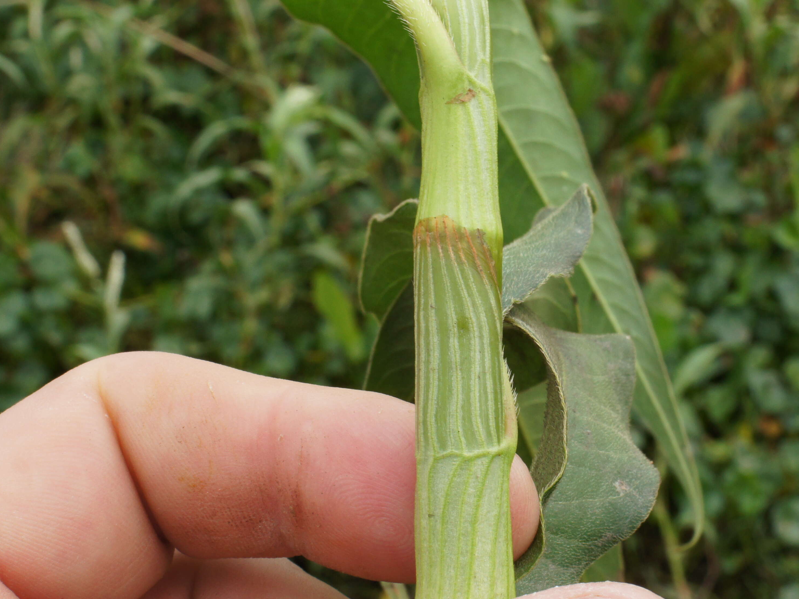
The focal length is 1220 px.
width of the dark green leaf near <582, 455>?
=> 13 mm.
Work out how far the dark green leaf near <582, 455> is from the camera's viewpoint.
=> 134 mm.
Kindly provide the distance between the leaf sheath near <461, 428> and the green leaf near <557, 176>.
=> 51 mm.
